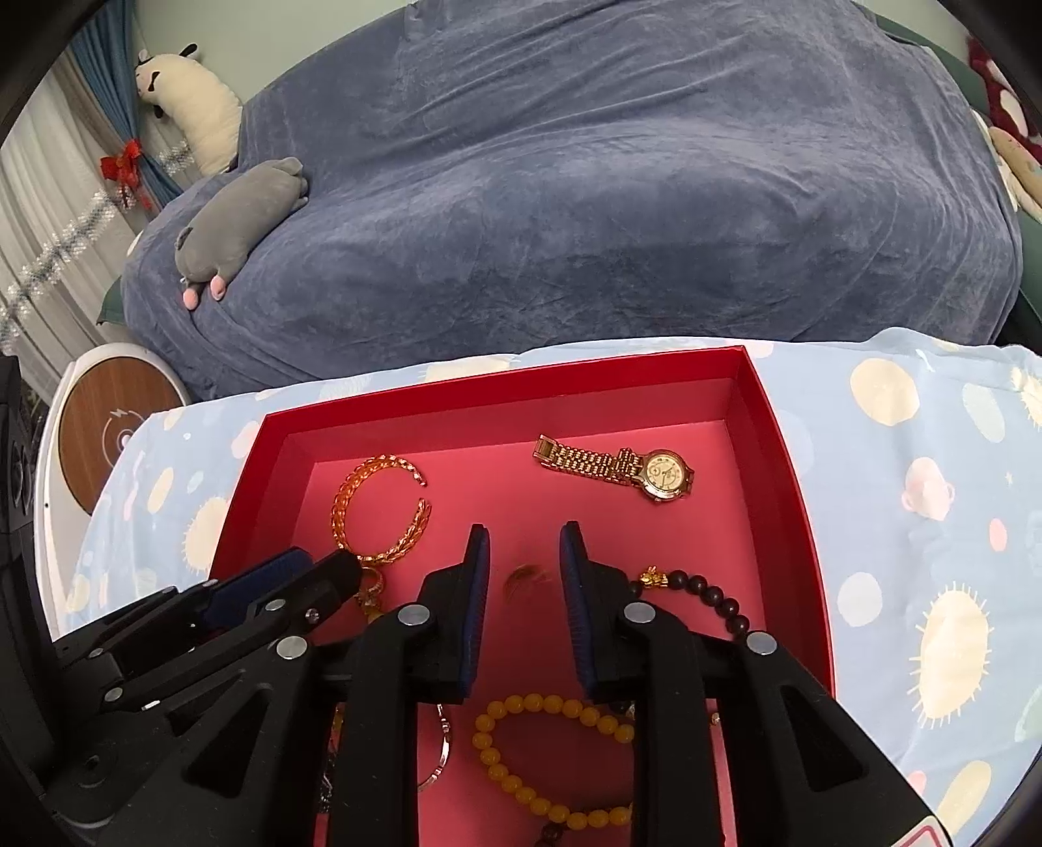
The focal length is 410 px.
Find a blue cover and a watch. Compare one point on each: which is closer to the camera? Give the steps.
Blue cover: at (522, 174), depth ≈ 53.1 cm
Watch: at (660, 474), depth ≈ 16.0 cm
Depths: 16.0 < 53.1
Answer: watch
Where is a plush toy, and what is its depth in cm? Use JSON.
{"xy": [215, 245], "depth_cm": 65.5}
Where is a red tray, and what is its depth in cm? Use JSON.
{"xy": [740, 530], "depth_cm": 14.5}
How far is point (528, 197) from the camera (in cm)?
51.9
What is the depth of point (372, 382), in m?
0.260
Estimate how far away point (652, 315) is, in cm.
61.6
